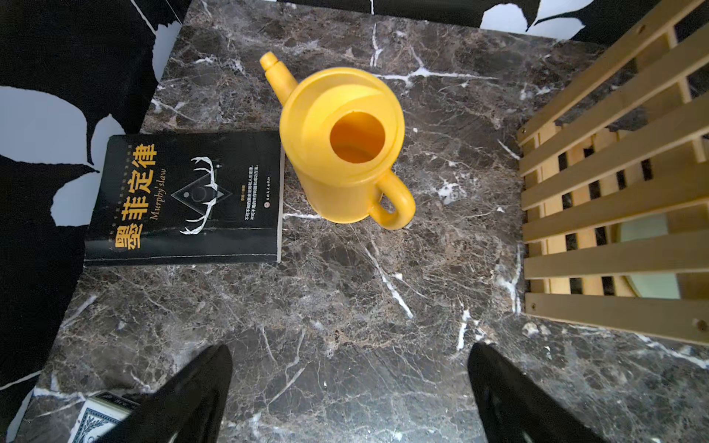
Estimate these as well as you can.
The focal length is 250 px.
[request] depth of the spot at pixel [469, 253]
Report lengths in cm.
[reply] The depth is 27.9 cm.
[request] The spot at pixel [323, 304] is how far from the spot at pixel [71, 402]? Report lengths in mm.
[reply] About 263 mm, straight-line.
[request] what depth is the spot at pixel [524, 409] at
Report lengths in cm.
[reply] It's 6.8 cm away.
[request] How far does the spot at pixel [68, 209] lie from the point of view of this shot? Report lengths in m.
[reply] Close to 0.288 m.
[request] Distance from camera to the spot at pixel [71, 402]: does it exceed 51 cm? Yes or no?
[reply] No
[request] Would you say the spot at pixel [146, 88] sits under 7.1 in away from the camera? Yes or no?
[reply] No
